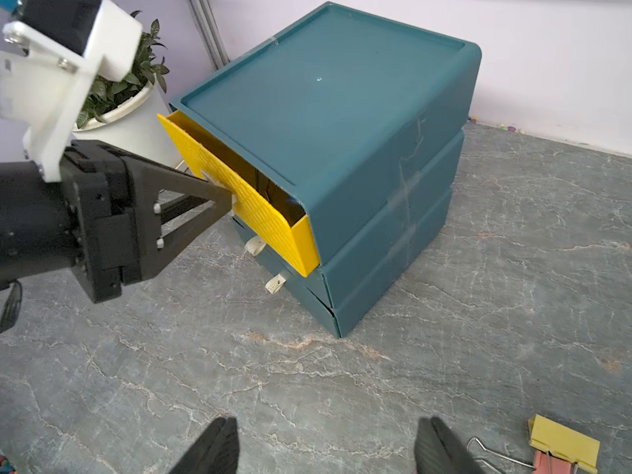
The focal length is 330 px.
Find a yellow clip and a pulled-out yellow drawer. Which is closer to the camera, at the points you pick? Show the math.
Yellow clip: at (571, 446), depth ≈ 29.1 cm
Pulled-out yellow drawer: at (214, 162), depth ≈ 24.4 cm
Comparison: 24.4 < 29.1
Closer to the camera: pulled-out yellow drawer
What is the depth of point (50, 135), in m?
0.160
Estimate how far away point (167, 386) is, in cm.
38.8
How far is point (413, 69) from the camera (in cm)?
26.9
